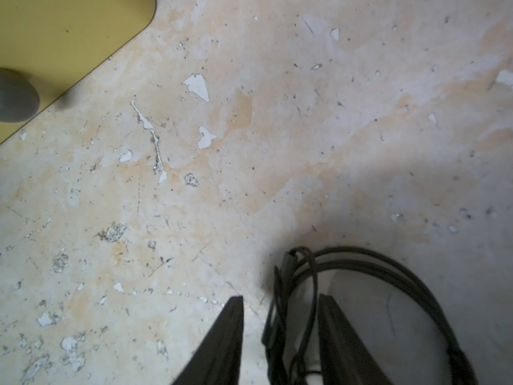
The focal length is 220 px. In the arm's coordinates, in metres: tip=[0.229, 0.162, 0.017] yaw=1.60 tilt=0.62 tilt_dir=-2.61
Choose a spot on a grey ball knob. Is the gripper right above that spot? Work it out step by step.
Grey ball knob: at (14, 95)
Going straight down, the gripper lands at: (275, 308)
Offset right in the picture ≈ -0.153 m
Offset up in the picture ≈ 0.098 m
Picture right, in the arm's axes = (cos(yaw), sin(yaw)) = (cos(1.60), sin(1.60)) = (-0.029, 1.000)
Picture up, in the arm's axes = (-sin(yaw), cos(yaw)) = (-1.000, -0.029)
Move = offset right × picture right + offset up × picture up = -0.153 × (-0.029, 1.000) + 0.098 × (-1.000, -0.029) = (-0.094, -0.156) m
Target = tip + move = (0.229, 0.162) + (-0.094, -0.156) = (0.135, 0.006) m
Length of the move = √((-0.094)² + (-0.156)²) = 0.182 m
Lined up (within 0.02 m)? 0.182 ≥ 0.02, so no
